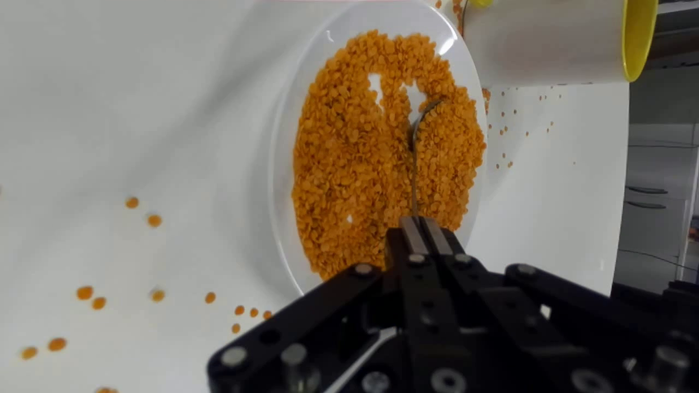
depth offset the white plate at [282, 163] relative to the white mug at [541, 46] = -6.5 centimetres.
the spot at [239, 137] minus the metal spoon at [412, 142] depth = -6.8 centimetres.
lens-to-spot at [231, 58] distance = 15.2 centimetres.
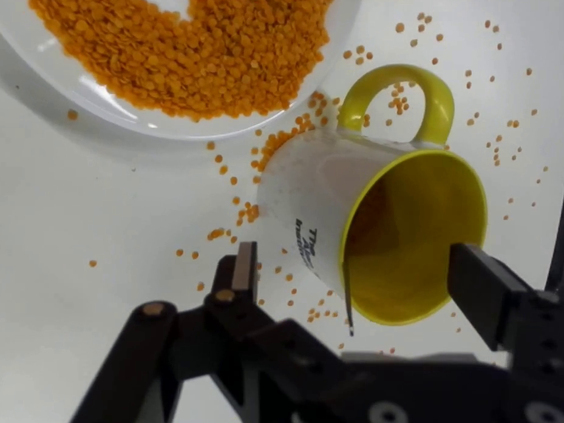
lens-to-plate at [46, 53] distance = 17.4 centimetres.
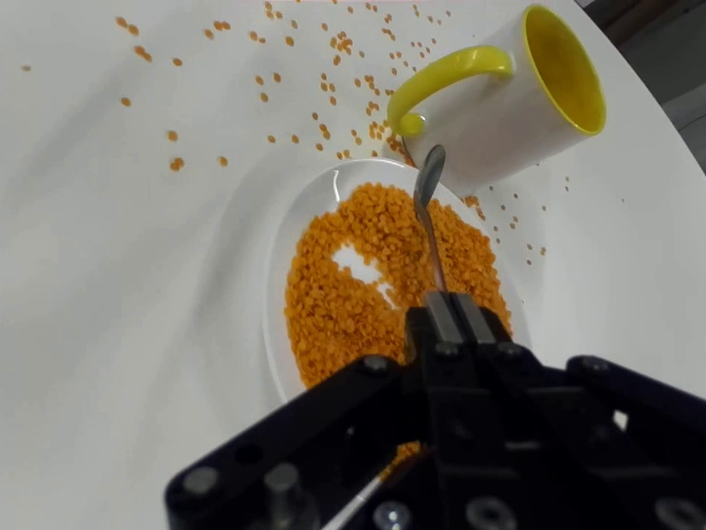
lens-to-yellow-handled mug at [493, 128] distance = 28.4 centimetres.
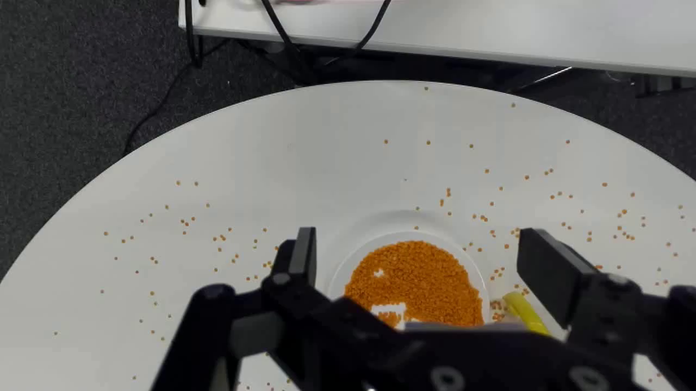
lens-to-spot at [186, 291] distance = 45.9 centimetres.
